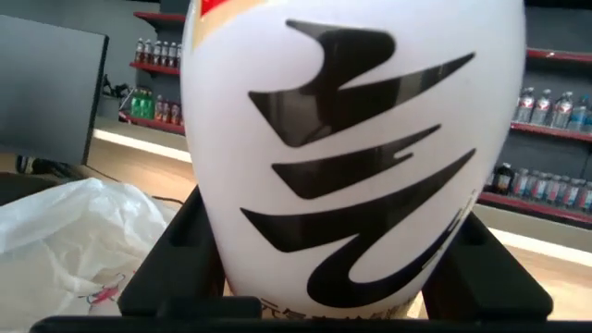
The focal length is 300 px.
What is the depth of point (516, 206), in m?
1.548
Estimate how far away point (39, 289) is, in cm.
38.0
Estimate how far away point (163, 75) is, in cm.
204.7
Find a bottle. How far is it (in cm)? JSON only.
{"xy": [543, 102], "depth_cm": 151.6}
